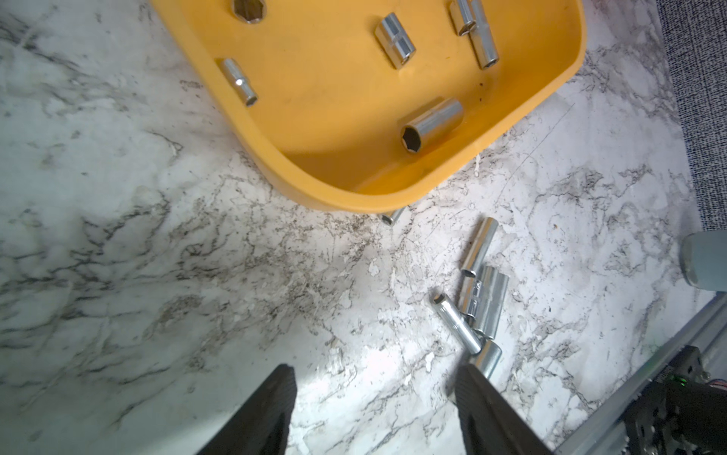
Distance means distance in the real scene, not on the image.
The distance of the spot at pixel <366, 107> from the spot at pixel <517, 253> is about one hundred sixty-four millimetres.
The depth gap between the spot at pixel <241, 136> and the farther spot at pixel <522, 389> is one hundred twenty-seven millimetres.
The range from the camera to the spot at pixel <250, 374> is one hundred twenty-three millimetres.
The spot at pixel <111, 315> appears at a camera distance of one hundred four millimetres.
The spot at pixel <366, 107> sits one hundred sixty-two millimetres from the camera.
